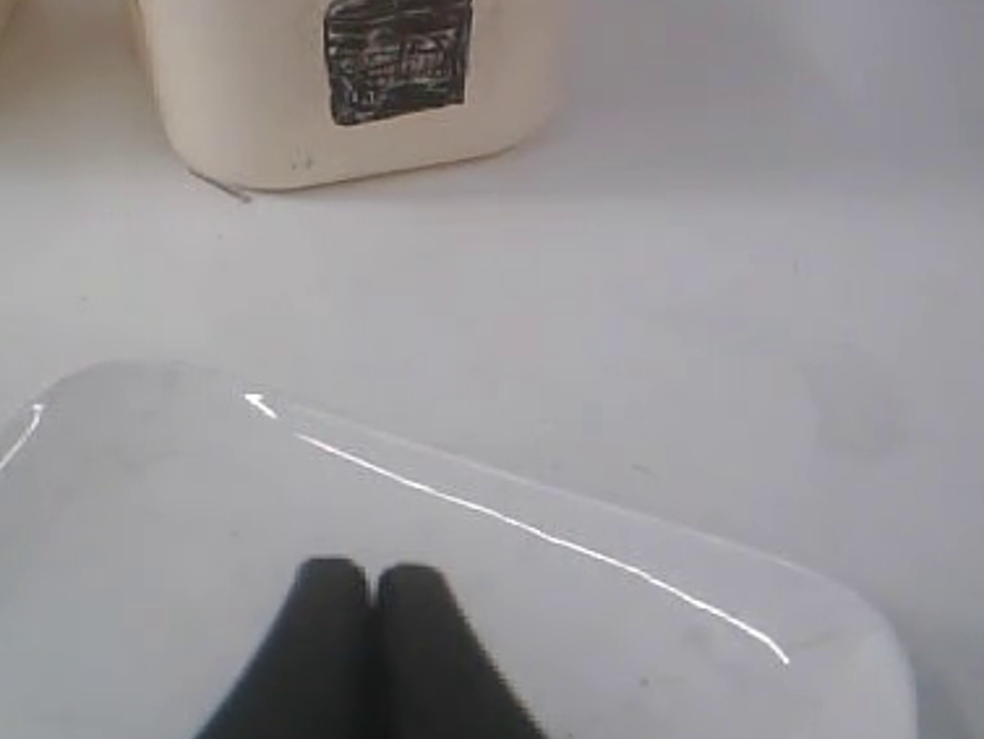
Compute the depth of the white square plate at (x=61, y=591) in camera coordinates.
The image puts the white square plate at (x=61, y=591) at a depth of 34.7 centimetres.

Looking at the image, how far left or right of the fingertips is the white square plate at (x=61, y=591)?
The sideways correction needed to align the end effector with the white square plate at (x=61, y=591) is 8.2 centimetres to the left.

